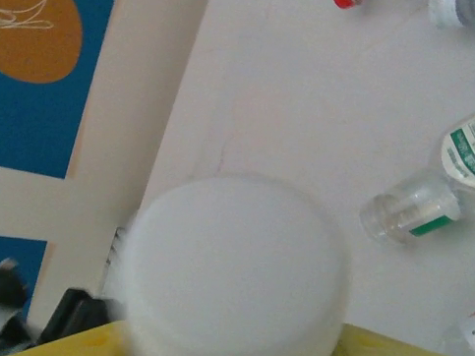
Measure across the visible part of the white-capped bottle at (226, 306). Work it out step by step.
Real size ~ 3.9 cm
Endpoints: (126, 306), (344, 306)
Apparent size = 344 - 126 = 218 px
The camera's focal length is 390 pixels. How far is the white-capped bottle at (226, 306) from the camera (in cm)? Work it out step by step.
Distance = focal length * real size / apparent size = 390 * 3.9 / 218 = 7.0 cm
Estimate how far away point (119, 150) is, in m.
0.723
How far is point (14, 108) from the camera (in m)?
0.608
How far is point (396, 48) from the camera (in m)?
0.343
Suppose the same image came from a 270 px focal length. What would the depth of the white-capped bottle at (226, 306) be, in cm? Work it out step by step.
Distance = focal length * real size / apparent size = 270 * 3.9 / 218 = 4.8 cm
